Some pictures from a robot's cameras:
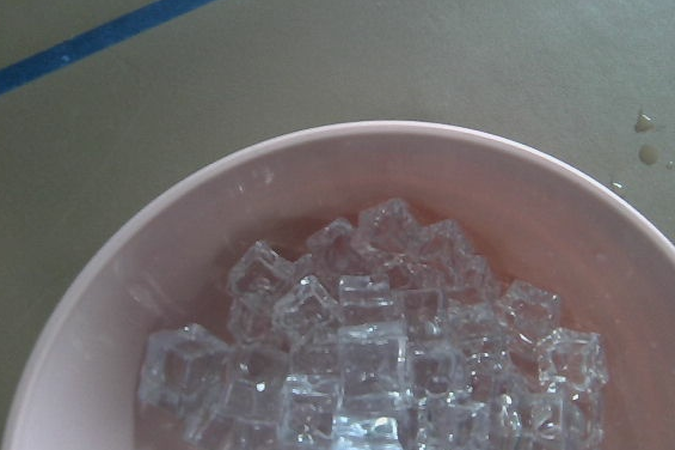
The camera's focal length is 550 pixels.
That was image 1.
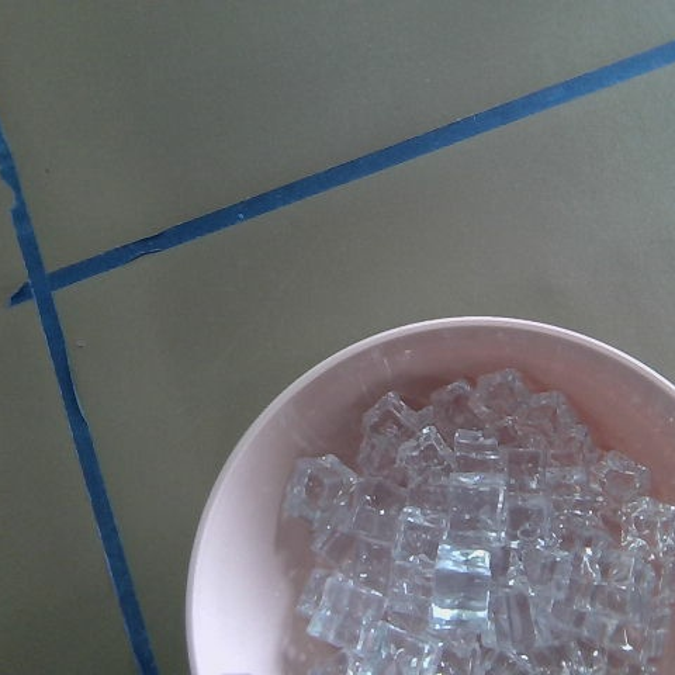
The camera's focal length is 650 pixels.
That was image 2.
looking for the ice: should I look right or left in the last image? right
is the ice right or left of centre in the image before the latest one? left
